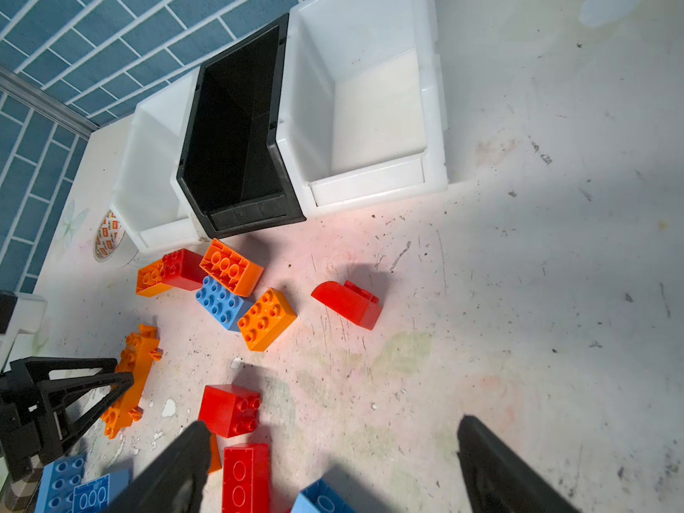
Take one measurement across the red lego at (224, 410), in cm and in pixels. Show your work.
Physical size ≈ 4.9 cm
Edges: (201, 405), (256, 417)
Apparent size = √((256 − 201)² + (417 − 405)²) = 56 px
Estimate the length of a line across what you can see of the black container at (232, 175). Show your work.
Physical size ≈ 18.6 cm
Edges: (228, 48), (244, 232)
Apparent size = √((244 − 228)² + (232 − 48)²) = 185 px
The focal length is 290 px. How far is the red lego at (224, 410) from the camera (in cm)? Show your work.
Distance from the camera = focal length × physical size / apparent size = 290 × 4.9 / 56 = 25.4 cm
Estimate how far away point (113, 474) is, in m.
0.30
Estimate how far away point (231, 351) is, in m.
0.30
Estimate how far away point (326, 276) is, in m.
0.27
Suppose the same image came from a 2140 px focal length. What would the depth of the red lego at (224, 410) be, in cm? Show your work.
Distance from the camera = focal length × physical size / apparent size = 2140 × 4.9 / 56 = 187.2 cm
